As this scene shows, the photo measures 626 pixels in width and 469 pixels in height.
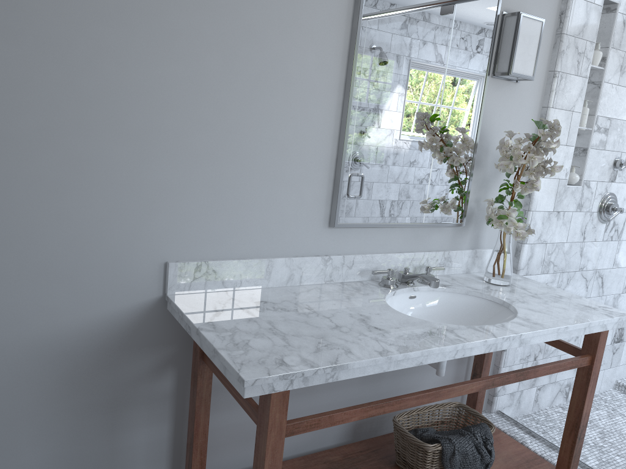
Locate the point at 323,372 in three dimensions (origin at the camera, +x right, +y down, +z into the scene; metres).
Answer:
(0.03, 0.35, 1.37)

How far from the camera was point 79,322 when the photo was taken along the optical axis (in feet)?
5.44

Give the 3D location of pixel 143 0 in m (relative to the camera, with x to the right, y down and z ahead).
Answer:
(-0.48, -0.67, 1.55)

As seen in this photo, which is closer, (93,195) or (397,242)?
(93,195)

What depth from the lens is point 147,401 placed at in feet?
6.01

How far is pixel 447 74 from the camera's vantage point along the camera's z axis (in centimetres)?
215

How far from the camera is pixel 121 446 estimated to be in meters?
1.82

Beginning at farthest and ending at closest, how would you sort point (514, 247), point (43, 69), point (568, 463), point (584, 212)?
point (584, 212)
point (514, 247)
point (568, 463)
point (43, 69)

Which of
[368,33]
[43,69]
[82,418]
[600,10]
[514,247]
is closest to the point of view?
[43,69]

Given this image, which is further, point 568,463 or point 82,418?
point 568,463

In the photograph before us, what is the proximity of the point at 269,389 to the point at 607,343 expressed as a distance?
4448 mm

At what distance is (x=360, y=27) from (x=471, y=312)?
1176mm

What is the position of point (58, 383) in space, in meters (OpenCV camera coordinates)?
(-0.78, 0.46, 1.67)

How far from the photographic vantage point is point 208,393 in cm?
183

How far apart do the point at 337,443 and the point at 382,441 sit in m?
0.19

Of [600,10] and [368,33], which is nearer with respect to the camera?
[368,33]

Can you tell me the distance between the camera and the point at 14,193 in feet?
4.88

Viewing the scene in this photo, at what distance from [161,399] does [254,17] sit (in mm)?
1306

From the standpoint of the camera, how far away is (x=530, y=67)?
2.30m

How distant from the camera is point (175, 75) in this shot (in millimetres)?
1639

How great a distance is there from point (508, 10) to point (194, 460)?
2.15 m

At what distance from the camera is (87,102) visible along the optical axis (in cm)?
153

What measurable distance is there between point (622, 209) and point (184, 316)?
4.53 meters
